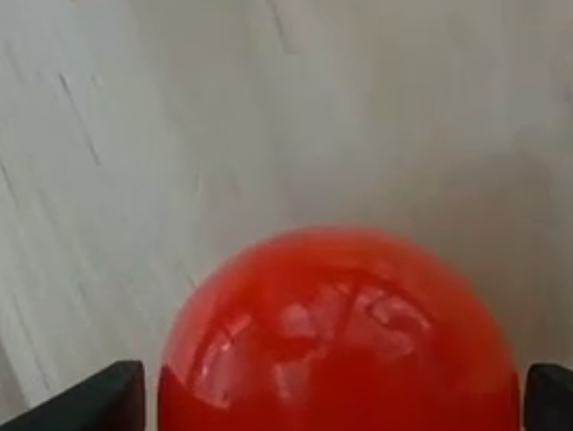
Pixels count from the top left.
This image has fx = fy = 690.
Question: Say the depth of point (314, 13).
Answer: 5.1 inches.

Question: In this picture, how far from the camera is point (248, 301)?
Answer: 3.9 inches.

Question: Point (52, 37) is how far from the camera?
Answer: 5.5 inches.

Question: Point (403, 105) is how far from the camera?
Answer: 4.9 inches.

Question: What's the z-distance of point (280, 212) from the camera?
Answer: 5.1 inches.

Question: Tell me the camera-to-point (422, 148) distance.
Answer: 4.9 inches.

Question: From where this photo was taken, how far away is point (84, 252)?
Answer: 5.4 inches.

